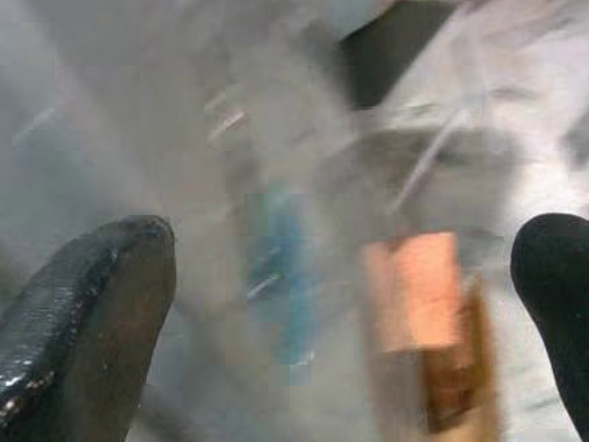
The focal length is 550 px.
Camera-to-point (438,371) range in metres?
Around 0.772 metres.
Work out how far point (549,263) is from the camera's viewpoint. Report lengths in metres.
Maybe 0.091 metres.
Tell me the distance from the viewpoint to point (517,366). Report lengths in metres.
It's roughly 0.873 metres from the lens.
